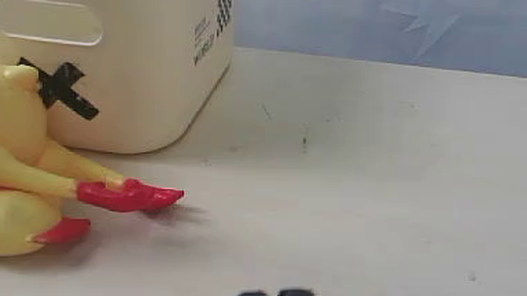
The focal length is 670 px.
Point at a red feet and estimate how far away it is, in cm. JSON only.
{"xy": [135, 195], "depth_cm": 42.8}
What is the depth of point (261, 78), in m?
0.645
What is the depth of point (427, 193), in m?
0.487
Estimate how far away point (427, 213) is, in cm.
46.7
